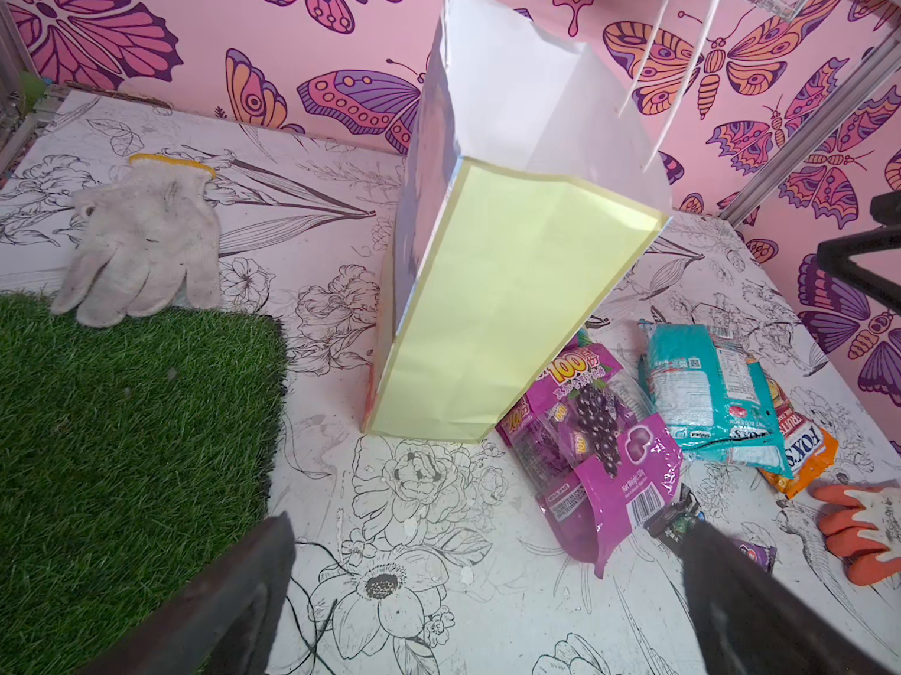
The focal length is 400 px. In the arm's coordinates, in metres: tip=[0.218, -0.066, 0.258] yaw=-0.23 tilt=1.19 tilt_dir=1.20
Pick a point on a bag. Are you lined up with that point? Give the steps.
Bag: at (532, 209)
Going straight down, the gripper lands at: (359, 632)
Error right in the picture ≈ 0.023 m
Error up in the picture ≈ 0.129 m
Picture right, in the arm's axes = (cos(yaw), sin(yaw)) = (cos(-0.23), sin(-0.23)) = (0.974, -0.228)
Picture up, in the arm's axes = (-sin(yaw), cos(yaw)) = (0.228, 0.974)
Move = error right × picture right + error up × picture up = 0.023 × (0.974, -0.228) + 0.129 × (0.228, 0.974) = (0.052, 0.120) m
New position = tip + move = (0.218, -0.066) + (0.052, 0.120) = (0.270, 0.054) m
Distance to move = √(0.052² + 0.120²) = 0.131 m
Lined up (within 0.02 m)? 0.131 ≥ 0.02, so no
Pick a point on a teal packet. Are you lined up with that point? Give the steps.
Teal packet: at (702, 379)
Going straight down, the gripper lands at: (359, 632)
Error right in the picture ≈ 0.333 m
Error up in the picture ≈ 0.219 m
Picture right, in the arm's axes = (cos(yaw), sin(yaw)) = (cos(-0.23), sin(-0.23)) = (0.974, -0.228)
Picture up, in the arm's axes = (-sin(yaw), cos(yaw)) = (0.228, 0.974)
Move = error right × picture right + error up × picture up = 0.333 × (0.974, -0.228) + 0.219 × (0.228, 0.974) = (0.374, 0.137) m
New position = tip + move = (0.218, -0.066) + (0.374, 0.137) = (0.592, 0.071) m
Distance to move = √(0.374² + 0.137²) = 0.398 m
Lined up (within 0.02 m)? 0.398 ≥ 0.02, so no
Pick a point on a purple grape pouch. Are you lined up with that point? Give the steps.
Purple grape pouch: at (584, 431)
Going straight down, the gripper lands at: (359, 632)
Error right in the picture ≈ 0.160 m
Error up in the picture ≈ 0.132 m
Picture right, in the arm's axes = (cos(yaw), sin(yaw)) = (cos(-0.23), sin(-0.23)) = (0.974, -0.228)
Picture up, in the arm's axes = (-sin(yaw), cos(yaw)) = (0.228, 0.974)
Move = error right × picture right + error up × picture up = 0.160 × (0.974, -0.228) + 0.132 × (0.228, 0.974) = (0.186, 0.092) m
New position = tip + move = (0.218, -0.066) + (0.186, 0.092) = (0.404, 0.026) m
Distance to move = √(0.186² + 0.092²) = 0.208 m
Lined up (within 0.02 m)? 0.208 ≥ 0.02, so no
